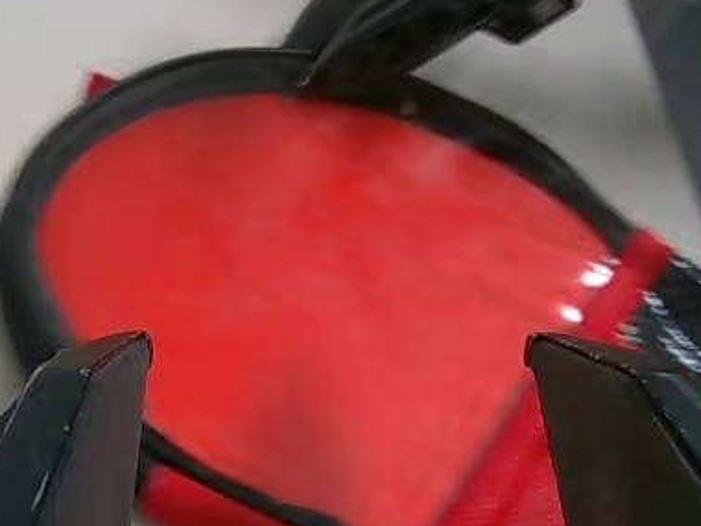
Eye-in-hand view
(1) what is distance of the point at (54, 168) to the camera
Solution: 19.3 cm
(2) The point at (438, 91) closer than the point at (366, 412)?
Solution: no
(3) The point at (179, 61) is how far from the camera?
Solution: 23.5 cm
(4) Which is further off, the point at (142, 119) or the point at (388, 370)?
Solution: the point at (142, 119)
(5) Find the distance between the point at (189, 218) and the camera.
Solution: 20.0 cm
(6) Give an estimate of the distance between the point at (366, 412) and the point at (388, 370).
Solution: 1.6 cm
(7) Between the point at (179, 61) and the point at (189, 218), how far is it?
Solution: 6.4 cm
